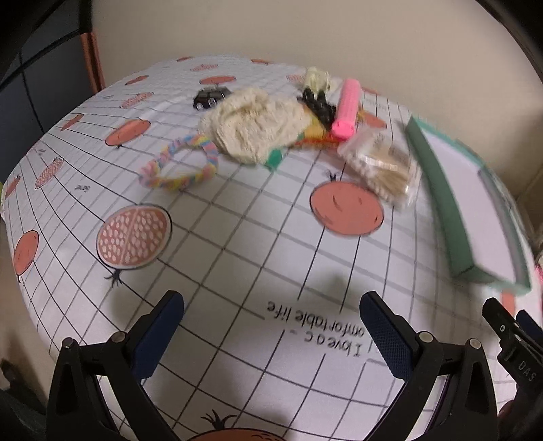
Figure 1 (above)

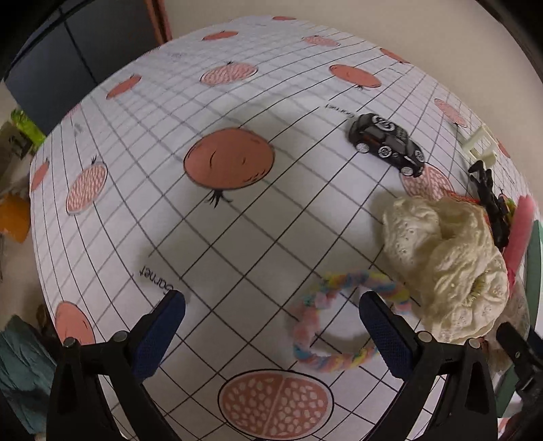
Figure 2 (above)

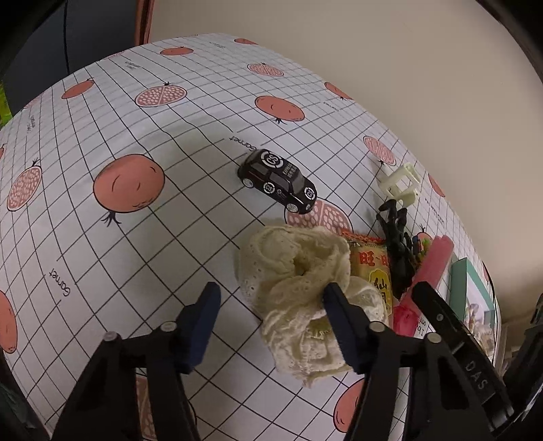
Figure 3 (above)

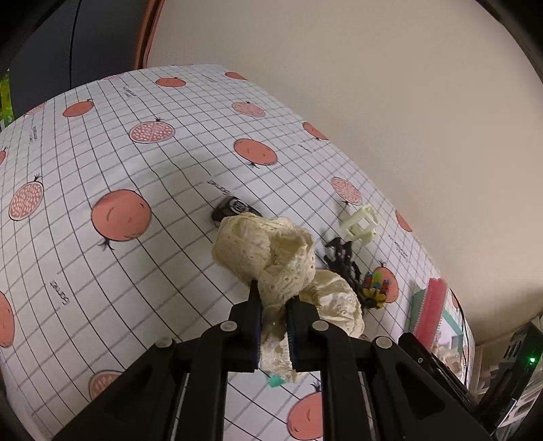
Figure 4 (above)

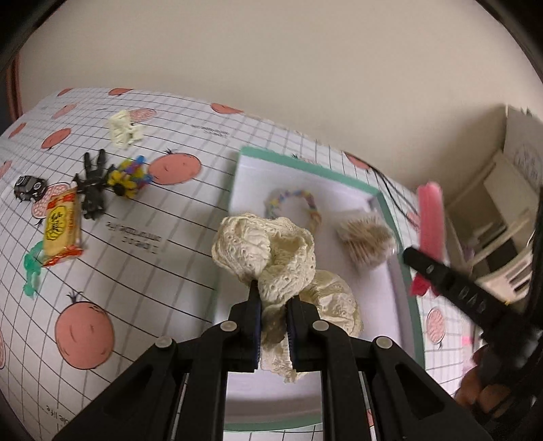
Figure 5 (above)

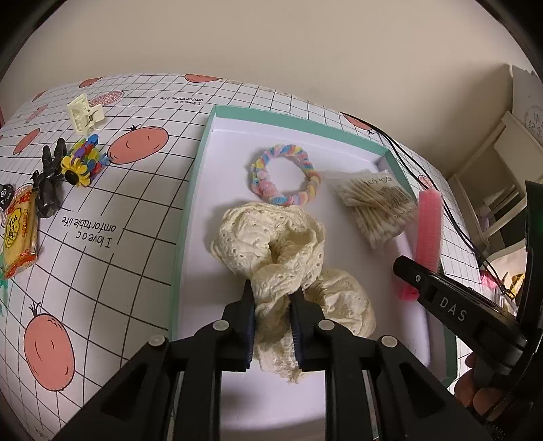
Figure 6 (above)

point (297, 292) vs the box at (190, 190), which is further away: the box at (190, 190)
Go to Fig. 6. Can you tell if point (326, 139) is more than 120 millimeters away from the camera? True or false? true
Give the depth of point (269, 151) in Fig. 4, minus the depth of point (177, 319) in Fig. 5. 173 millimeters
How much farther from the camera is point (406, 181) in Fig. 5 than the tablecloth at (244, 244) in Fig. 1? 327 millimeters
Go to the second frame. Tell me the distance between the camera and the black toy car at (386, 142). about 131 millimeters
